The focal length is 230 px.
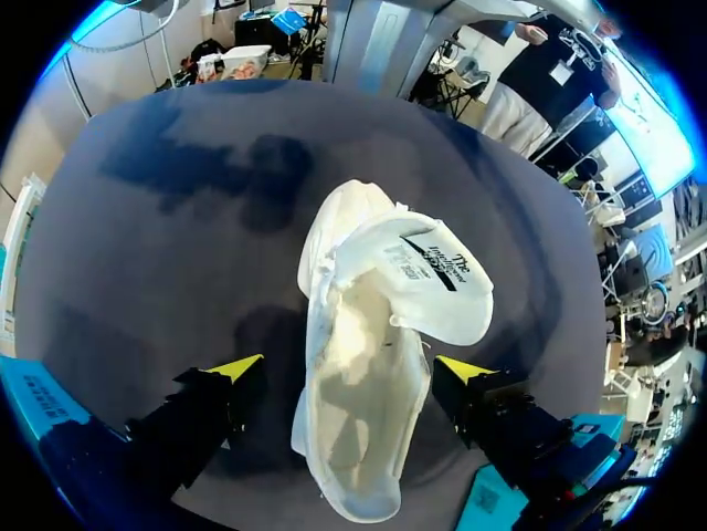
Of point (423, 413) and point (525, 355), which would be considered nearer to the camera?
point (423, 413)

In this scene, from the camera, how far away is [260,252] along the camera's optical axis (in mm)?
234

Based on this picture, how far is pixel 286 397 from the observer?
0.197m

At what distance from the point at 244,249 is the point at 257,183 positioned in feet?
0.291

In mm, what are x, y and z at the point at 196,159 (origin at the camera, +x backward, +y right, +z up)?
(-250, -220, 158)

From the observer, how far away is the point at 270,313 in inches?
8.59

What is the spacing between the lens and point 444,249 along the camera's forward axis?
8.1cm

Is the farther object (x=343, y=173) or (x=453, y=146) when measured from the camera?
(x=453, y=146)

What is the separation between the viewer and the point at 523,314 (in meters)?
0.283

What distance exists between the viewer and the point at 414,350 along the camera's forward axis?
137 mm

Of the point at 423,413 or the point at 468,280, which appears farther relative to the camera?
the point at 423,413

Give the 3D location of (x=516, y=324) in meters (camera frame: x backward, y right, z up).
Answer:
(-0.275, 0.243, -0.079)

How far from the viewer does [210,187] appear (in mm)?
243

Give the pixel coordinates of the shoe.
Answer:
[365,444]

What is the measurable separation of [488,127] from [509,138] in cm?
12.5

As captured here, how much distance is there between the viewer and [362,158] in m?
0.300

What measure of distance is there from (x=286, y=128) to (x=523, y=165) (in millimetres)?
539

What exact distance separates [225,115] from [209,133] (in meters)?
0.049
